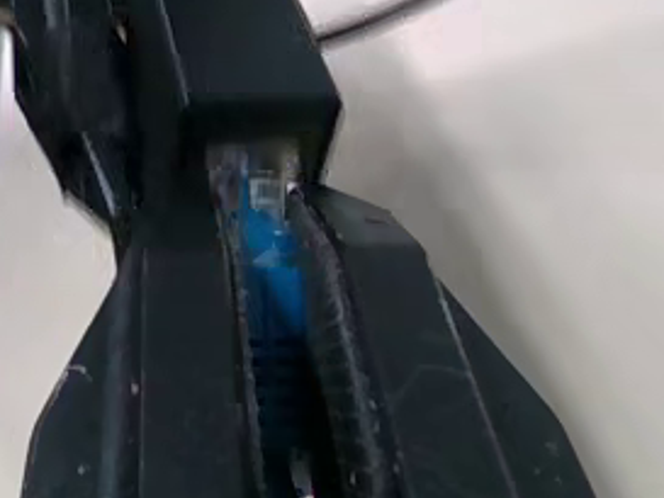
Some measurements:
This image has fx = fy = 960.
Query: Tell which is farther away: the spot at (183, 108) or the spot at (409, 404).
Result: spot at (183, 108)
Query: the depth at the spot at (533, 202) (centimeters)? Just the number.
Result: 27.9
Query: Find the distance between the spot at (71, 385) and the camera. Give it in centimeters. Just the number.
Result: 6.8
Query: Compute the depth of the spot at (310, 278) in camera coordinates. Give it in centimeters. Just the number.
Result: 7.8
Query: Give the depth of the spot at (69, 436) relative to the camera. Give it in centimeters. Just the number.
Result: 6.4
